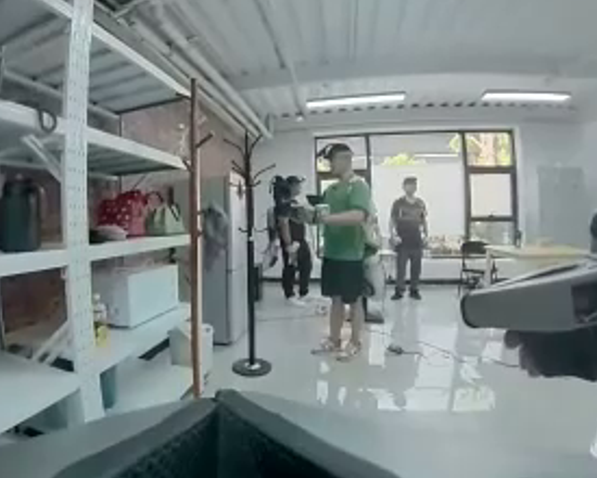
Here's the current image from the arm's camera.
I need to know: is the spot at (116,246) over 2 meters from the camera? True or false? false
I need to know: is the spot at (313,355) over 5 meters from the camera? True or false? false
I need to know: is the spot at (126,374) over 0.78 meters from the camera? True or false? true
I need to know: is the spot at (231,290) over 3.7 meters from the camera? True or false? false
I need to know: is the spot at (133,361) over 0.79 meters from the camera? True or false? true
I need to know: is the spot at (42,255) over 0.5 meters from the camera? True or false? true
